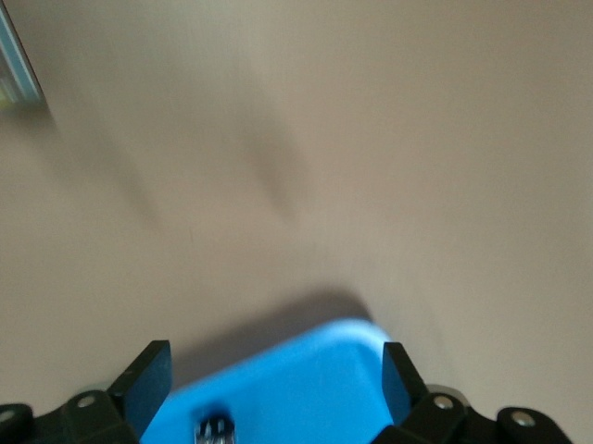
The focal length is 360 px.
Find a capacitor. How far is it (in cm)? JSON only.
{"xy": [212, 431], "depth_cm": 26.4}
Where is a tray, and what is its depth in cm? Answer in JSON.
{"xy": [307, 379], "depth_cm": 28.3}
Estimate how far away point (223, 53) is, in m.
0.231
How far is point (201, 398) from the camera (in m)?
0.245
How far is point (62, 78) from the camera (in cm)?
22.6
